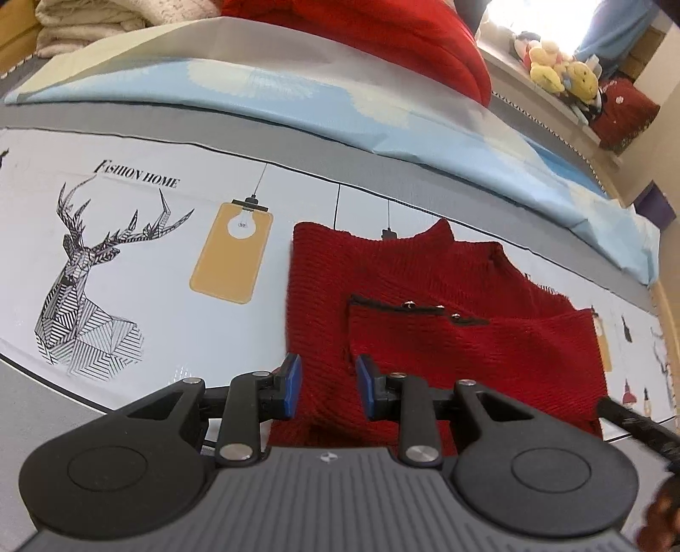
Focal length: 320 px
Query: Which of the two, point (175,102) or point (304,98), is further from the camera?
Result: point (304,98)
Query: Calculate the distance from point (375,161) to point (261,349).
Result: 0.321 m
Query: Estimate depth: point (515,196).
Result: 0.504 m
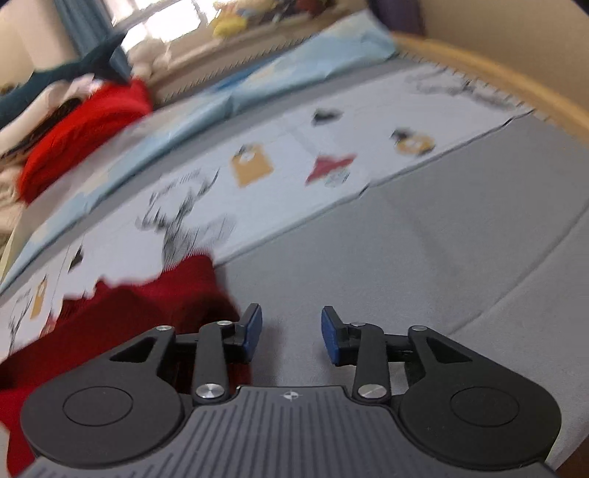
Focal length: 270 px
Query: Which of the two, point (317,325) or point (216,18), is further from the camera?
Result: point (216,18)
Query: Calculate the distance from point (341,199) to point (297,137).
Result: 0.185 m
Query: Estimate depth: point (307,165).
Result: 0.388 m
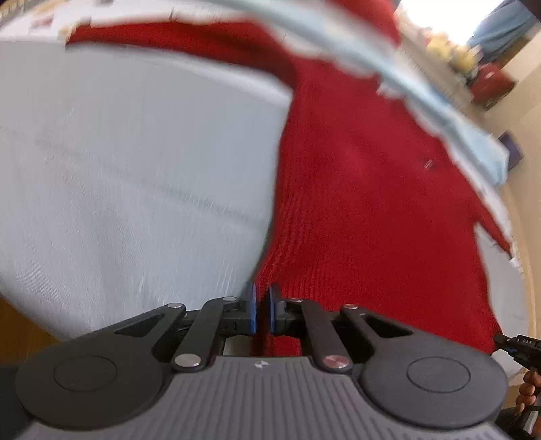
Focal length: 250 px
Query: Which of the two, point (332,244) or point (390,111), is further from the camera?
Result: point (390,111)
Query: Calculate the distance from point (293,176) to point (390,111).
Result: 0.344 m
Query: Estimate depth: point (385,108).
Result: 0.419 m
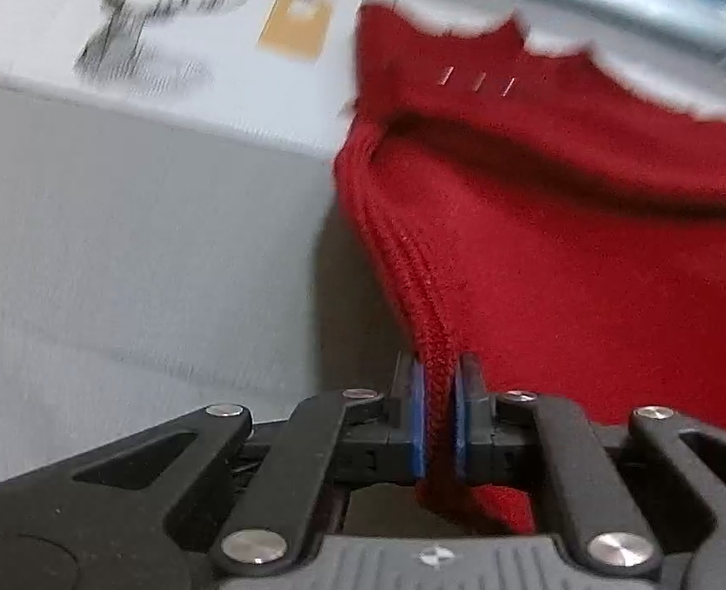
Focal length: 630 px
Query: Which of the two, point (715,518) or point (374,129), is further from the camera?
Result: point (374,129)
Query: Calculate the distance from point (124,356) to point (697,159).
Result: 0.535 m
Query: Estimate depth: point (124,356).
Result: 0.335 m
